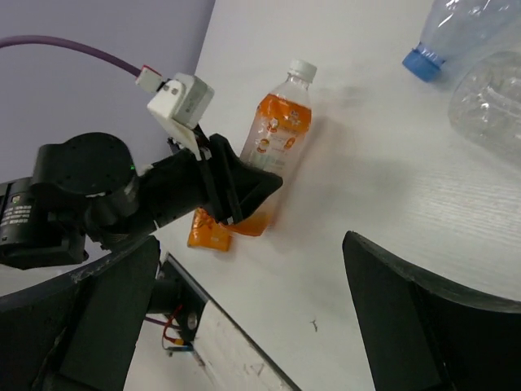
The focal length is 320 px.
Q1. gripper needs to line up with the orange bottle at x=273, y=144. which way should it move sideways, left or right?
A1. right

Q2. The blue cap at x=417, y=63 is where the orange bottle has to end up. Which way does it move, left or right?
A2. right

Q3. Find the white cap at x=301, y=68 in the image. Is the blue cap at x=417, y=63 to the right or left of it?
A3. right

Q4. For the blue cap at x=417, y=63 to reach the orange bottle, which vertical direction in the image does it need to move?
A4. down

